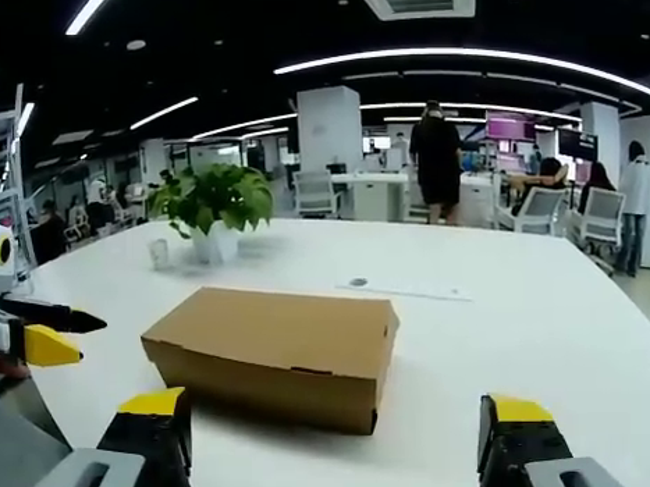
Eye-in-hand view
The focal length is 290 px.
Q1. For this image, determine the depth of the spot at (330,199).
A1. approx. 350.2 cm

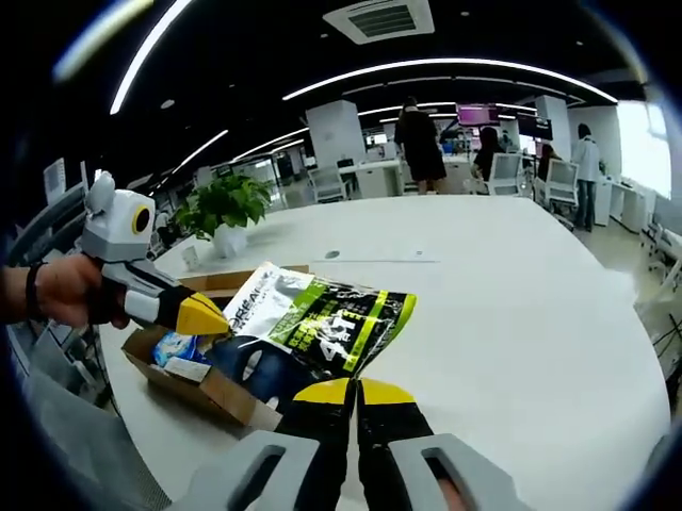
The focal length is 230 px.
Q2. For this image, determine the depth of the spot at (392,203).
A2. approx. 89.5 cm

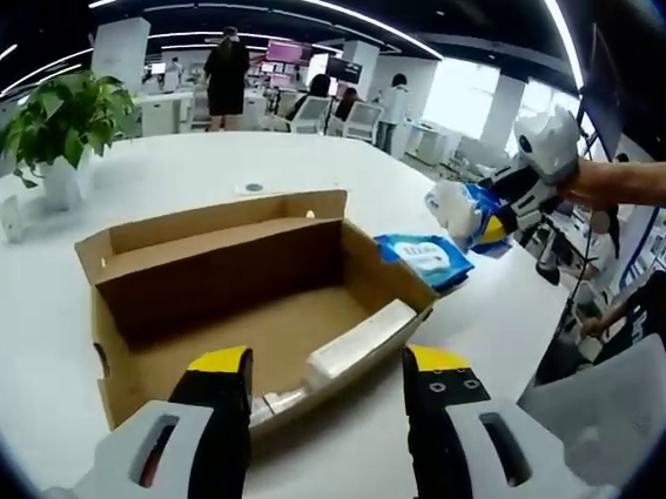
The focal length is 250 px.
Q3. For this image, determine the depth of the spot at (403,93).
A3. approx. 302.3 cm

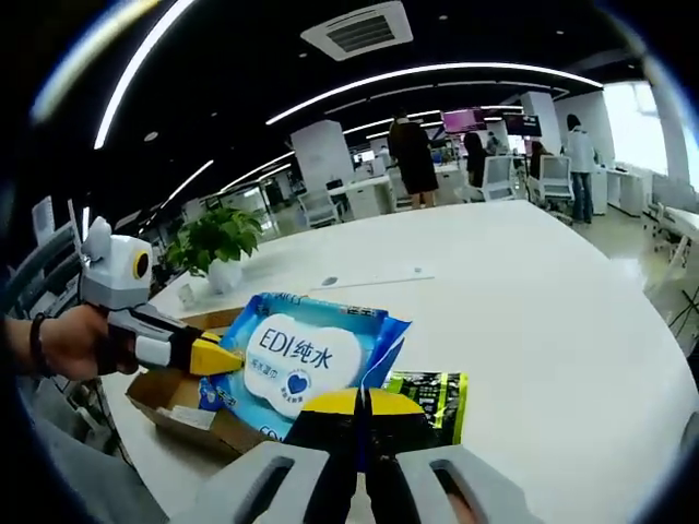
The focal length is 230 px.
Q4. For this image, determine the depth of the spot at (328,299).
A4. approx. 49.3 cm

